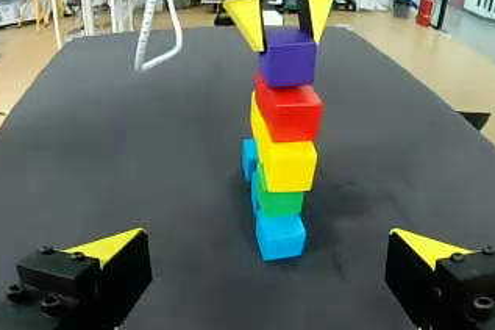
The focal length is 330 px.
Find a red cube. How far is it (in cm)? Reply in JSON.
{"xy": [292, 110], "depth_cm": 20.7}
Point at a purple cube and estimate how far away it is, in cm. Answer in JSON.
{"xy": [289, 58], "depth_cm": 20.2}
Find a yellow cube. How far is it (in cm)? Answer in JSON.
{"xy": [289, 161], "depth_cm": 20.8}
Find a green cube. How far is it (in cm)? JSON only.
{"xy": [275, 204], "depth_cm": 22.8}
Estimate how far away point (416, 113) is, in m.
0.455
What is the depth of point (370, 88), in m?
0.513
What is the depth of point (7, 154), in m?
0.295
